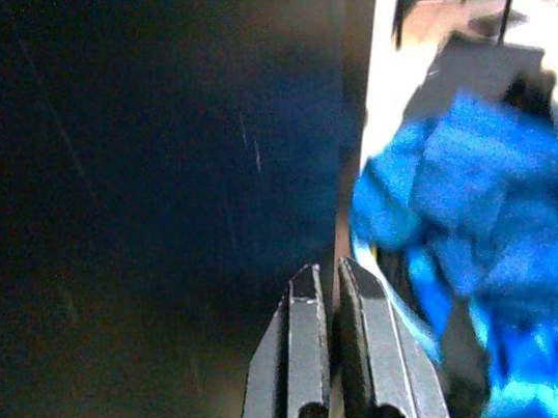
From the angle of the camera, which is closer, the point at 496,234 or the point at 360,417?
the point at 360,417

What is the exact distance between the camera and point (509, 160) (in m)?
0.330

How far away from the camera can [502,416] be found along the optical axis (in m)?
0.289

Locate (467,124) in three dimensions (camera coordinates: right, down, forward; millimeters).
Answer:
(163, -72, 372)

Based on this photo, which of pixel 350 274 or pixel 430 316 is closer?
pixel 350 274

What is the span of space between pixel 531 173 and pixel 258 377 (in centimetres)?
32.3

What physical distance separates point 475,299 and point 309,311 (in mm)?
305

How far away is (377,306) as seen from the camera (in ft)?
0.274

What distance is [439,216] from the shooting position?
34.4 cm

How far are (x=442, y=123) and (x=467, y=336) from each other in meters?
0.190

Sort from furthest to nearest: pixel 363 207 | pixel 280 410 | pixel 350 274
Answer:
1. pixel 363 207
2. pixel 350 274
3. pixel 280 410

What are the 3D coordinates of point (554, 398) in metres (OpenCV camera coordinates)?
(0.188, 0.129, 0.286)

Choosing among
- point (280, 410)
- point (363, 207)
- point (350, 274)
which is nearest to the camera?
point (280, 410)

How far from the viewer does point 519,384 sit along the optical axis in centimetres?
28.8

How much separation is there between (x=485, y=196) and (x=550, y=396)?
14.7 cm

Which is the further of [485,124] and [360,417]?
[485,124]

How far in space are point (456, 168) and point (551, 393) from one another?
0.172 meters

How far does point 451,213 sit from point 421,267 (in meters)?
0.057

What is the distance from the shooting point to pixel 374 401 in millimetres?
65

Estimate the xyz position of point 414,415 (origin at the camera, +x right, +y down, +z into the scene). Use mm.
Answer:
(21, 32, 64)

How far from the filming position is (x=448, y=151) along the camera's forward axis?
0.357 m

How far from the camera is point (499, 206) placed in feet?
1.110

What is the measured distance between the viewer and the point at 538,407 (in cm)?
28.3
